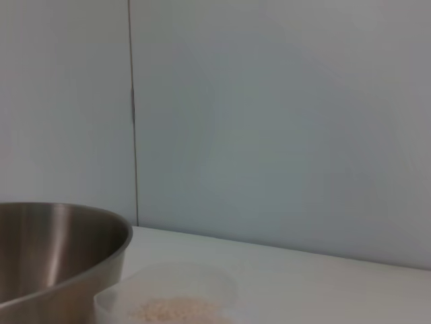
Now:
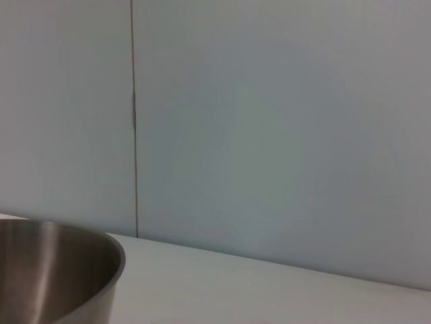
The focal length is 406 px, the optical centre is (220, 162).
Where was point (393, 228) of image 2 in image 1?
[378, 210]
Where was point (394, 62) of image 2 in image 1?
[376, 55]
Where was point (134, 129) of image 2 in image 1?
[133, 123]
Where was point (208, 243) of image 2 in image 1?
[205, 230]
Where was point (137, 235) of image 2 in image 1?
[137, 224]
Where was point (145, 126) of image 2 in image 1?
[144, 120]
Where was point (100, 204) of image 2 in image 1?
[101, 196]
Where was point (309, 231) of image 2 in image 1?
[300, 215]
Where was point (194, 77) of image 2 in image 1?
[190, 72]
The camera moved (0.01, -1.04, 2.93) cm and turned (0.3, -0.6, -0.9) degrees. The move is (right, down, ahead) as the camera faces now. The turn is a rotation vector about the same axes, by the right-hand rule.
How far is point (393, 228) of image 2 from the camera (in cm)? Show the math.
Match in image 1: (378, 210)
Lens distortion: small
Corrected for the turn = (378, 210) rotated by (-0.3, 0.6, 0.9) degrees = (382, 215)
Parallax in y = 215 - 228 = -13 px
Pixels from centre = 215 - 162 = 53 px
Depth = (focal length * move down - pixels from centre * move ahead) / parallax = (406 * (-1.04) - 53 * 2.93) / (-13) = (-422.24 - 155.29) / (-13) = -577.53 / (-13) = 44.4 cm
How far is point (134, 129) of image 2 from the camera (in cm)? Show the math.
Match in image 1: (133, 123)
Lens distortion: small
Corrected for the turn = (133, 123) rotated by (-0.3, 0.6, 0.9) degrees = (138, 124)
Parallax in y = 124 - 129 = -5 px, too small to triangulate
Estimated depth ≈ 58.9 cm
